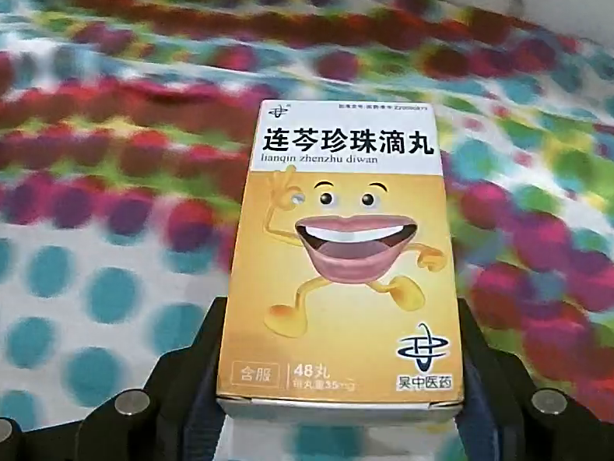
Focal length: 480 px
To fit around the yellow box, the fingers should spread 5.0 centimeters.
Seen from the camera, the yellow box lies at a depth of 10.1 centimeters.
